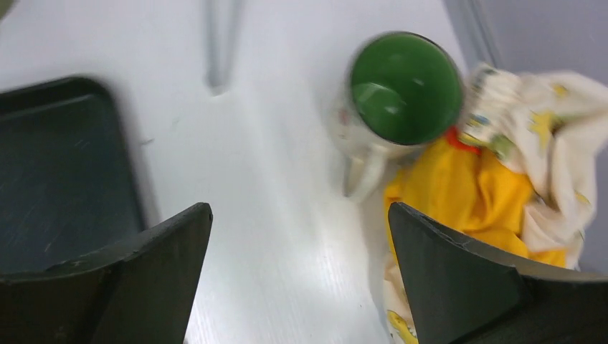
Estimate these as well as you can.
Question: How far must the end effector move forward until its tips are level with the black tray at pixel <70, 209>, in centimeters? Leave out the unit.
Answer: 9.9

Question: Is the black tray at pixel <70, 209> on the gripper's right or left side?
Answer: left

